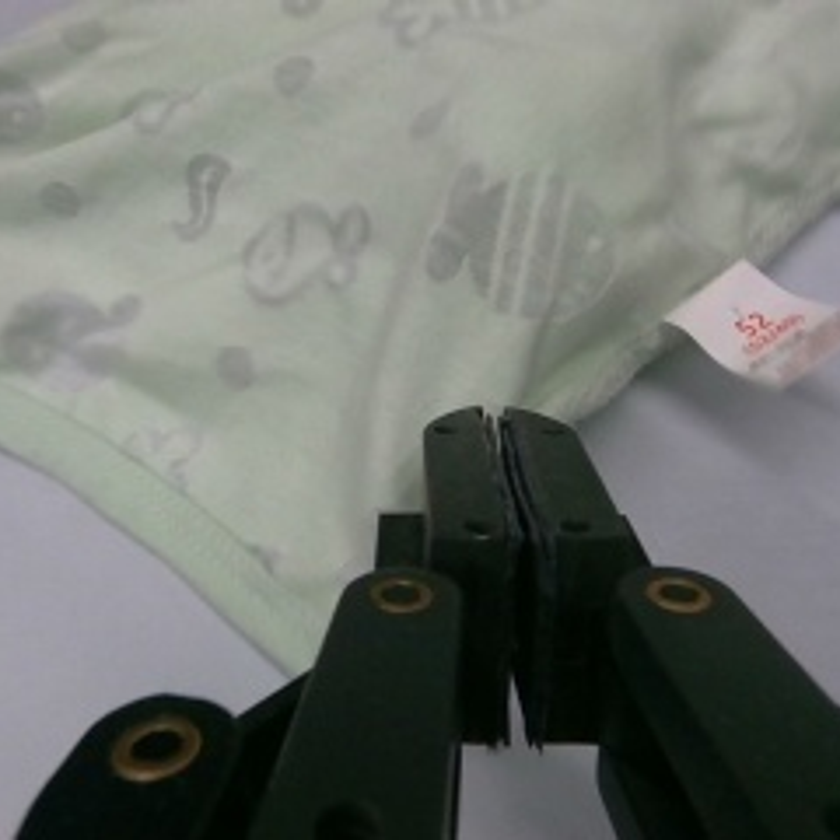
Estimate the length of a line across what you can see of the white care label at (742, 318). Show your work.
Real size ≈ 2.3 cm
Edges: (688, 298), (829, 352)
Size in the image = √((829 − 688)² + (352 − 298)²) = 151 px
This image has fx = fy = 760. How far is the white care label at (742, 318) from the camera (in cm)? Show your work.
Distance from the camera = focal length × real size ÷ size in the image = 760 × 2.3 ÷ 151 = 11.6 cm
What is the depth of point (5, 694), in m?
0.13
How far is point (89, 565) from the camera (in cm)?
13.9
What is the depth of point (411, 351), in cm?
13.1
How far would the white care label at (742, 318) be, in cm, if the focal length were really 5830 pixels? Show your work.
Distance from the camera = focal length × real size ÷ size in the image = 5830 × 2.3 ÷ 151 = 88.8 cm
